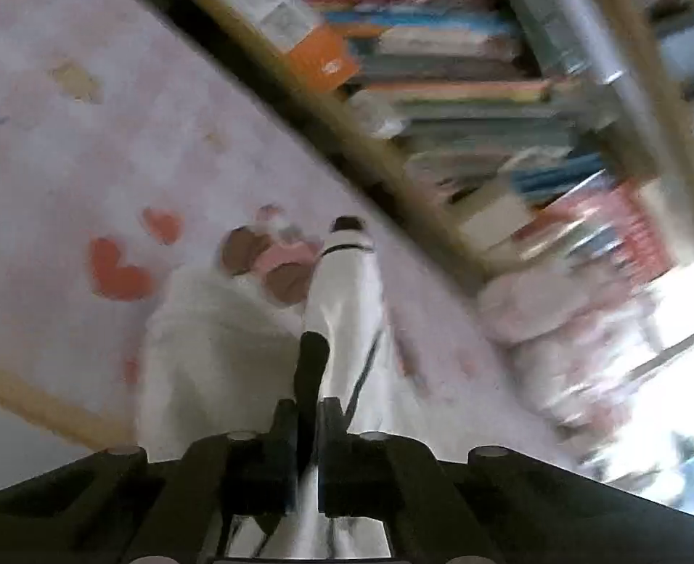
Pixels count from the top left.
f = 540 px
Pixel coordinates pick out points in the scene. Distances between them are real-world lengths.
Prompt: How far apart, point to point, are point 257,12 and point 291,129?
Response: 10.8 cm

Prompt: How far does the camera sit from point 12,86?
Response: 20.7 cm

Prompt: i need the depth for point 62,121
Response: 22.6 cm

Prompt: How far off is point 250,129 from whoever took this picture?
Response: 38.5 cm

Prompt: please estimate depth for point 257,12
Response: 42.4 cm

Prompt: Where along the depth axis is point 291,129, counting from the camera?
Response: 45.5 cm

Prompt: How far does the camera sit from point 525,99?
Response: 55.0 cm

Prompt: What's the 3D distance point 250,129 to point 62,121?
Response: 17.5 cm

